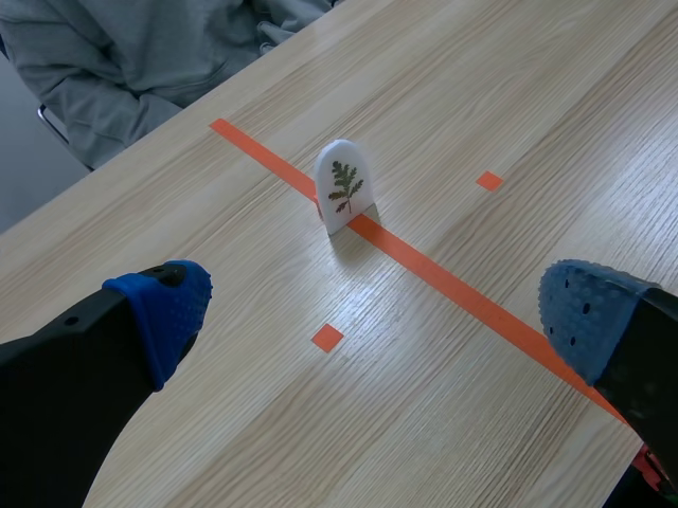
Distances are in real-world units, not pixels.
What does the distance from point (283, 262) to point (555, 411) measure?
25.2 cm

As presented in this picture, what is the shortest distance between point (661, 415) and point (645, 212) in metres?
0.349

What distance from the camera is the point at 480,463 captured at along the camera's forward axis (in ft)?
0.903

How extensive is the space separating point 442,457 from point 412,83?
16.57 inches

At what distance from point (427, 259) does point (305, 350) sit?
0.131 m

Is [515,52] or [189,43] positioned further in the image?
[189,43]

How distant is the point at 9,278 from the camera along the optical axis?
0.449 meters

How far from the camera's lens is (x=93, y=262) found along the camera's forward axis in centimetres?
43.9

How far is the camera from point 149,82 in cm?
71.2

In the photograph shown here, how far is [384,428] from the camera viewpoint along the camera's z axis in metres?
0.298

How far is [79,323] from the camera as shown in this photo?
0.240ft

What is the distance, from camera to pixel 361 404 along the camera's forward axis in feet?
1.016

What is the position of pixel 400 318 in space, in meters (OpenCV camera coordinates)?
(0.048, 0.045, 0.342)

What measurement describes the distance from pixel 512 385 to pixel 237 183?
1.120 feet

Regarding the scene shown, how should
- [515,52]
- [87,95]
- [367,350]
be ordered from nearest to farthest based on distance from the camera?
[367,350] < [515,52] < [87,95]

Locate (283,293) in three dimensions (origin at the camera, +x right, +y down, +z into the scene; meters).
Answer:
(-0.053, 0.027, 0.375)

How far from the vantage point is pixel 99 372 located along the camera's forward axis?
2.95 inches

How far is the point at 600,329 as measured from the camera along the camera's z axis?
8.6cm

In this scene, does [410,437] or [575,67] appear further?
[575,67]

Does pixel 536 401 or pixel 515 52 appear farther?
pixel 515 52

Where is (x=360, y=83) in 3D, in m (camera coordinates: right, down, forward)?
(0.023, -0.229, 0.525)

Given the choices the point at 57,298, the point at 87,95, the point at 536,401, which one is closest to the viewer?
the point at 536,401

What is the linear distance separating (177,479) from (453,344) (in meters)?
0.230
